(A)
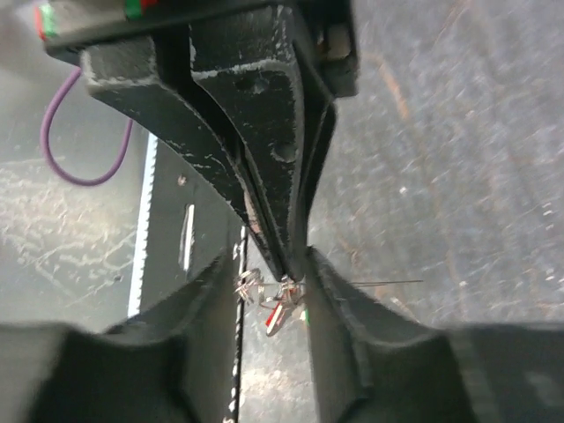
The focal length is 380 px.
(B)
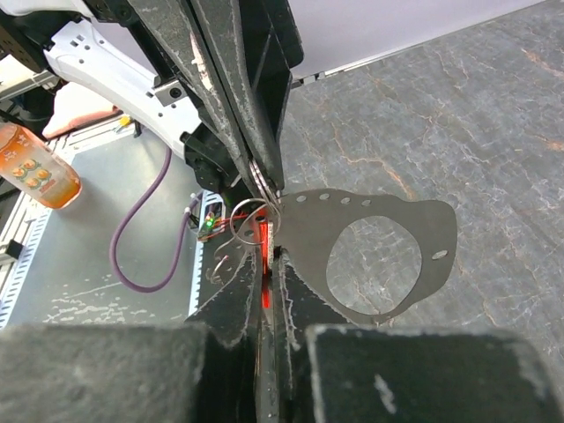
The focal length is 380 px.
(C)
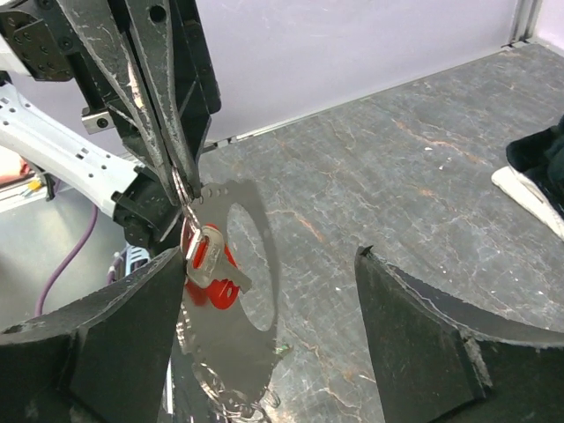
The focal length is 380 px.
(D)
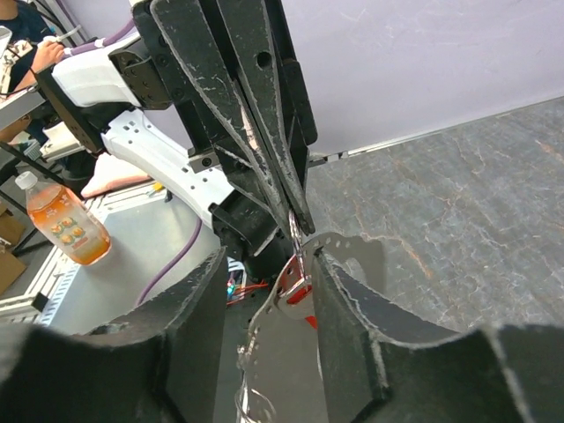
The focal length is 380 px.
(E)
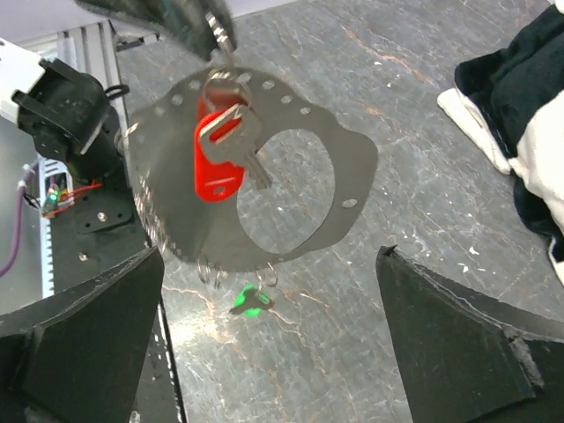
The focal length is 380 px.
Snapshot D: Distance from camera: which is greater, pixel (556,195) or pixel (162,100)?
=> That's pixel (556,195).
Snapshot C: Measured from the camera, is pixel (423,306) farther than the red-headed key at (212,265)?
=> no
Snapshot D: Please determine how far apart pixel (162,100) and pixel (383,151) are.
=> approx 0.452 m
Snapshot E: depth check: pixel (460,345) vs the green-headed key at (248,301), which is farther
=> The green-headed key at (248,301), I'd say.
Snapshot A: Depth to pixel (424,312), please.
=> That's 0.360 m.
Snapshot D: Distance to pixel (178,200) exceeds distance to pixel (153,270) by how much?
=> About 0.138 m.
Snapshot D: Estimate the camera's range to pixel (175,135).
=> Roughly 0.761 m.
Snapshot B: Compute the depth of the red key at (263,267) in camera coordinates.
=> The depth is 0.121 m.
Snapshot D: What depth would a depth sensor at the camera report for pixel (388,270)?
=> Close to 0.497 m.
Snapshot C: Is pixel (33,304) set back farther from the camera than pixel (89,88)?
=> yes
